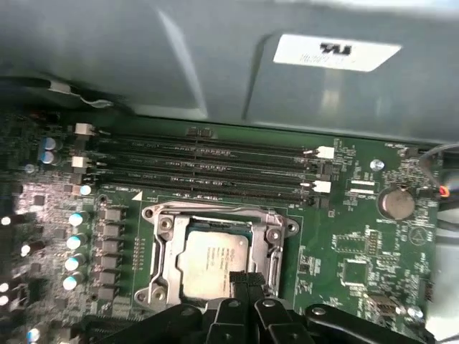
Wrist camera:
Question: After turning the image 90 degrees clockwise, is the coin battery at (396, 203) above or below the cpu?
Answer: Below.

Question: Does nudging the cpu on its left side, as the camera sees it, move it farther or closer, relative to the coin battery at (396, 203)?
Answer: Closer.

